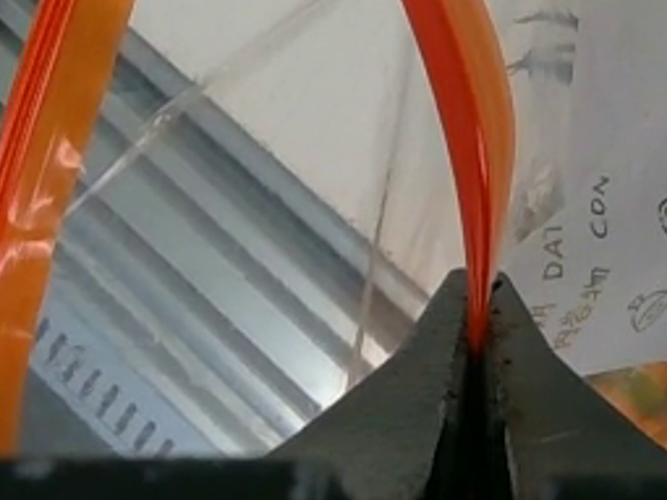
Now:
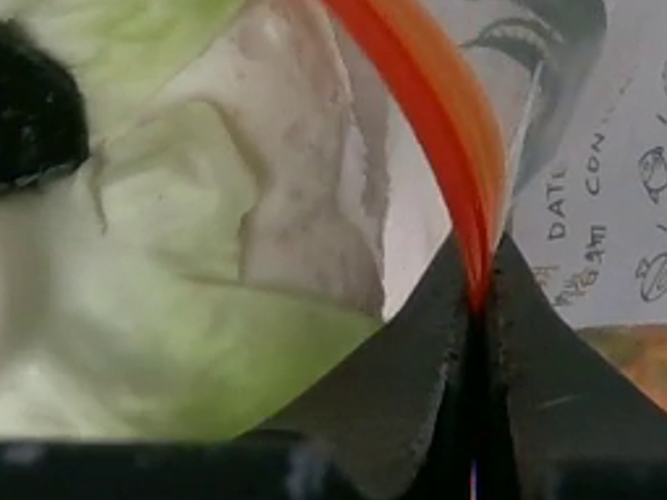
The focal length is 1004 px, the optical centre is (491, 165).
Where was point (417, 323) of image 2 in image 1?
on the gripper
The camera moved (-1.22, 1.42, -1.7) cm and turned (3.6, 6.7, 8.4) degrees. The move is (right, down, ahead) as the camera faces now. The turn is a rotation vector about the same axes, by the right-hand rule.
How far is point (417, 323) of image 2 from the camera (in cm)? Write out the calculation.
Match in image 1: it moves with the camera, so can't triangulate
Depth: about 12.0 cm
